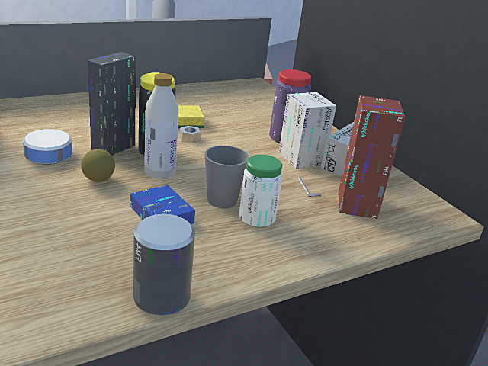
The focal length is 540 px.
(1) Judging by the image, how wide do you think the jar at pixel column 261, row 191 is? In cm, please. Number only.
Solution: 5.7
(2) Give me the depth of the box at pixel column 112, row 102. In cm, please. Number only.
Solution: 98.8
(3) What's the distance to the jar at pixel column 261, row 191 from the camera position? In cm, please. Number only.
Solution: 84.1
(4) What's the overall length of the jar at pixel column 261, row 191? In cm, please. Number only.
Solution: 11.4
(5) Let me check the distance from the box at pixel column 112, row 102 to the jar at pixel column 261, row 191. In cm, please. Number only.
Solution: 34.2
